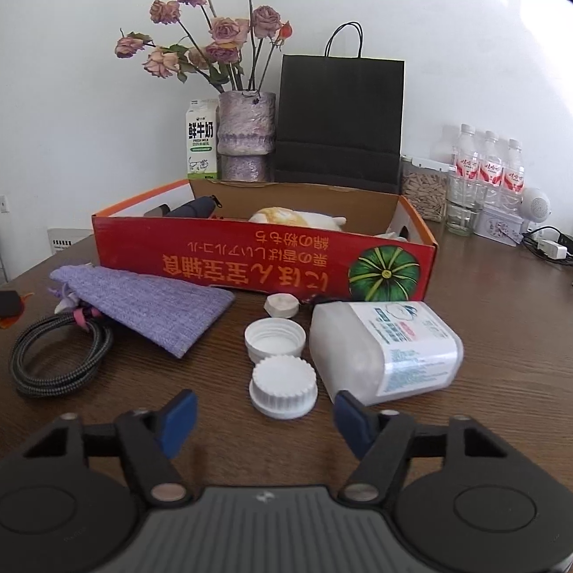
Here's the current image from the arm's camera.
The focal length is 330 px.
Q: In a copy of this image mirrored top-to-bottom, is the white plastic bottle @ (x=385, y=348) to the right or left of the upturned white cap @ (x=275, y=340)?
A: right
Q: With 12 o'clock as straight ahead, which is closer to the direction of the white plastic bottle @ (x=385, y=348) for a viewer at the camera looking where it looks: 3 o'clock or 9 o'clock?
A: 3 o'clock
